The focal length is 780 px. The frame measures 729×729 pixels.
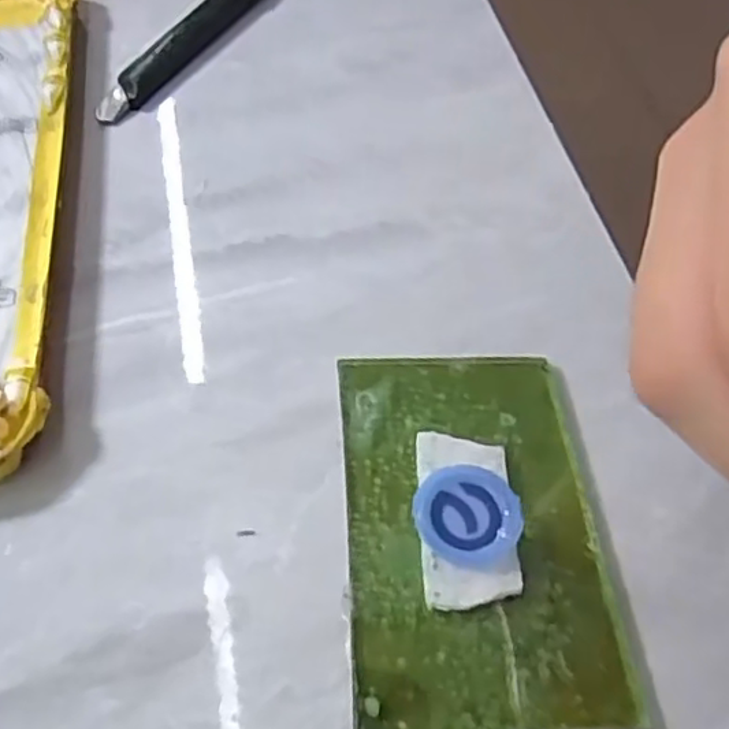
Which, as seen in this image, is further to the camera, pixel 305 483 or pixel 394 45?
pixel 394 45

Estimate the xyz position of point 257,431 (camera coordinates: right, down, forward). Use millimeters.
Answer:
(-32, 20, 237)

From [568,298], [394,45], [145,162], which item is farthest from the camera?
[394,45]

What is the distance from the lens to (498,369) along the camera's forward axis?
24.2 cm

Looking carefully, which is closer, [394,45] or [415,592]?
[415,592]

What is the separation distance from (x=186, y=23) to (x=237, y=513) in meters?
0.212

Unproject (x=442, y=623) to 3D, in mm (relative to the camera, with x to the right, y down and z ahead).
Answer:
(20, 65, 206)

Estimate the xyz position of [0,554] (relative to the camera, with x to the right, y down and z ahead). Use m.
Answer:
(-0.102, 0.053, 0.217)

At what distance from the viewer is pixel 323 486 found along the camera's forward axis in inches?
8.95

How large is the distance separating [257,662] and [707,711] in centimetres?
11.0

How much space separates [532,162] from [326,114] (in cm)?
8.3

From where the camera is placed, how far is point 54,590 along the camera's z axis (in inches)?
8.38

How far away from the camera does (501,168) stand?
291mm

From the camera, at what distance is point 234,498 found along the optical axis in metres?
0.226

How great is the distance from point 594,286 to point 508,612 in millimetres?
110

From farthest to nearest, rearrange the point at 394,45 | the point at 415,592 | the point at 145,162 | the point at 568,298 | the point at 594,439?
1. the point at 394,45
2. the point at 145,162
3. the point at 568,298
4. the point at 594,439
5. the point at 415,592

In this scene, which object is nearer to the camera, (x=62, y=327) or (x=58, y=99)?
(x=62, y=327)

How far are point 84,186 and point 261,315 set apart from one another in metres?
0.093

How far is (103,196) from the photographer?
285 millimetres

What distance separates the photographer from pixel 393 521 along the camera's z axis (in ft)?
0.715

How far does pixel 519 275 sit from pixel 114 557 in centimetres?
15.5

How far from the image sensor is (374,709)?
0.197 meters

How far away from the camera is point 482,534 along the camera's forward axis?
21.3cm
